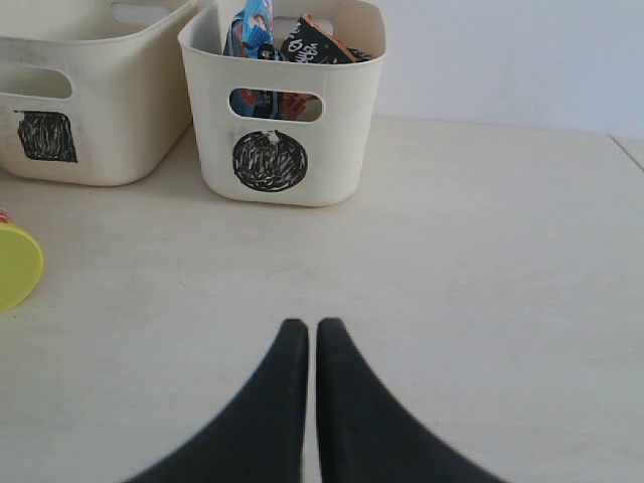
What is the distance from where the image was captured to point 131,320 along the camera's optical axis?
13.84 inches

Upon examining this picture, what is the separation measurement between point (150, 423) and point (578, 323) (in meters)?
0.30

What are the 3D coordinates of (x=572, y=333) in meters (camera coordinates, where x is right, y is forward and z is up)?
(0.184, 0.366, -0.082)

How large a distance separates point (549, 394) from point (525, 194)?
252mm

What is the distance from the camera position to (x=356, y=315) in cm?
36.7

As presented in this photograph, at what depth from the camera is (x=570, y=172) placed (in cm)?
56.4

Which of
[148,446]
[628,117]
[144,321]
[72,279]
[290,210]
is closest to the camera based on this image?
[148,446]

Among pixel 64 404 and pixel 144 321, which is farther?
pixel 144 321

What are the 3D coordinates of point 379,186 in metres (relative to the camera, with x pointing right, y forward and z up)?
(0.062, 0.516, 0.036)

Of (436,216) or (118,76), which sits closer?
(118,76)

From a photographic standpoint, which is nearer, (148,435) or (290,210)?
(148,435)

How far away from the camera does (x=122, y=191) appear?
0.48 m

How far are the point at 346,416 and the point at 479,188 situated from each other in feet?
1.59

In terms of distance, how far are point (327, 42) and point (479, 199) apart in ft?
0.74

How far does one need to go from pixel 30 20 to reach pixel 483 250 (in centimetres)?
52.4

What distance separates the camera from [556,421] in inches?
12.06

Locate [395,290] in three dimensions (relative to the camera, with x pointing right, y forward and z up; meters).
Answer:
(0.060, 0.392, -0.055)

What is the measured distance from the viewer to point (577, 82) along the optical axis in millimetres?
614

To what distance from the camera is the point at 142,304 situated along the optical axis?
0.36 m

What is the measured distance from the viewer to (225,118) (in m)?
0.42

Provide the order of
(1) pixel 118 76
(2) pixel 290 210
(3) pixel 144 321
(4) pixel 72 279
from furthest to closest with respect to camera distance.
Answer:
1. (2) pixel 290 210
2. (1) pixel 118 76
3. (4) pixel 72 279
4. (3) pixel 144 321

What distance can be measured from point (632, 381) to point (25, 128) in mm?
517

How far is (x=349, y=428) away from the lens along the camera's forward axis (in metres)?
0.07
